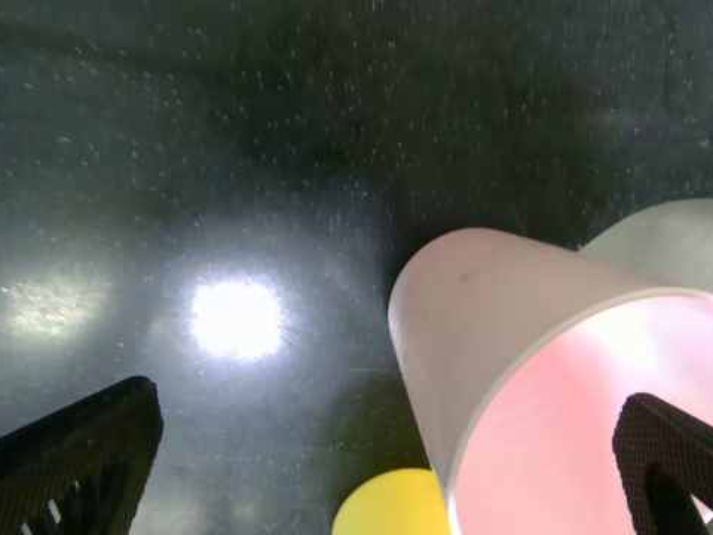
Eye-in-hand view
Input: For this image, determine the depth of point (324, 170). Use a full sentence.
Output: Point (324, 170) appears at a camera distance of 149 mm.
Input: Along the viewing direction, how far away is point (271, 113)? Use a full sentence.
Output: Seen from the camera, point (271, 113) lies at a depth of 140 mm.
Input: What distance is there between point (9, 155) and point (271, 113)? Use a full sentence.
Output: As the crow flies, point (9, 155) to point (271, 113) is 70 mm.
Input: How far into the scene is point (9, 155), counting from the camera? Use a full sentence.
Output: Point (9, 155) has a depth from the camera of 128 mm.
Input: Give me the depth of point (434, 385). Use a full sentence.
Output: The camera sees point (434, 385) at a depth of 110 mm.
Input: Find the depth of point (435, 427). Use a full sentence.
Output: The distance from the camera to point (435, 427) is 105 mm.
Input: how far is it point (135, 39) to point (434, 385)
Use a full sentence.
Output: Point (135, 39) and point (434, 385) sit about 117 mm from each other.
